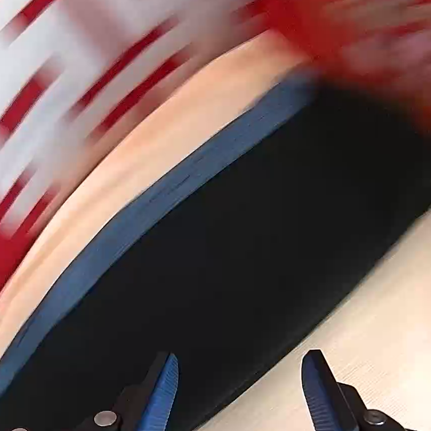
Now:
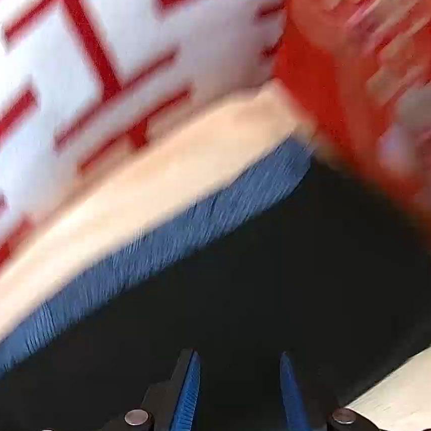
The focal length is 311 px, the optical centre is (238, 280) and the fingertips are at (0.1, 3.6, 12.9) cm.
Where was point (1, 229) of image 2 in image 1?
[21, 213]
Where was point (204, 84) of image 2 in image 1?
[204, 42]
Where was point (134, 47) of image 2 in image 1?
[131, 24]
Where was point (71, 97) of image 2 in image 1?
[74, 79]
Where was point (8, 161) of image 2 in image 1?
[19, 148]
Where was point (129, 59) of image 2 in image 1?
[128, 35]
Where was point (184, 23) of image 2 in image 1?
out of view
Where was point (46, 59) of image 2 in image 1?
[48, 49]
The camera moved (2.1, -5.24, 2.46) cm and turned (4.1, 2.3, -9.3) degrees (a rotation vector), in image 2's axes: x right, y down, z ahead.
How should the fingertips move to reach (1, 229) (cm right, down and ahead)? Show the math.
In image 1: (21, 213)
Lens distortion: too large to triangulate
Depth by eye ≈ 22.8 cm
Right of the camera ≈ -22.4 cm
Down from the camera ≈ -4.8 cm
From the fingertips = (right, down, depth) - fingertips = (-22.4, -4.8, 22.8) - (0.1, 3.6, 12.9) = (-22.5, -8.4, 9.9) cm
Between the fingers? no
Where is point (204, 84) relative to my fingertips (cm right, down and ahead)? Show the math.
In image 1: (204, 42)
Lens distortion: too large to triangulate
Depth by eye ≈ 21.7 cm
Right of the camera ≈ -2.7 cm
Down from the camera ≈ -16.0 cm
From the fingertips = (right, down, depth) - fingertips = (-2.7, -16.0, 21.7) - (0.1, 3.6, 12.9) = (-2.8, -19.6, 8.8) cm
Between the fingers? no
